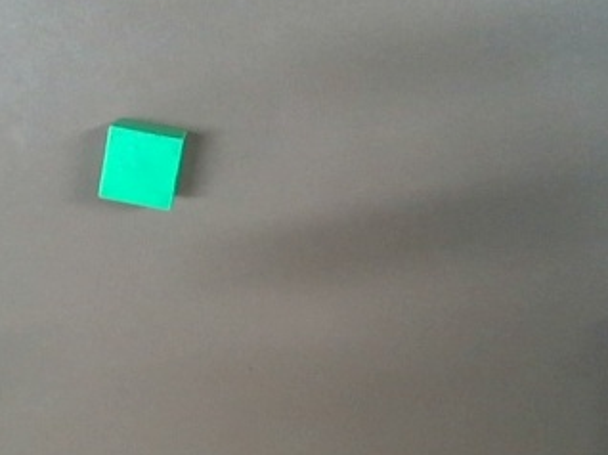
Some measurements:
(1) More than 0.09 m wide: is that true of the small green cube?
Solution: no
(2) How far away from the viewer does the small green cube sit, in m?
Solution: 0.361
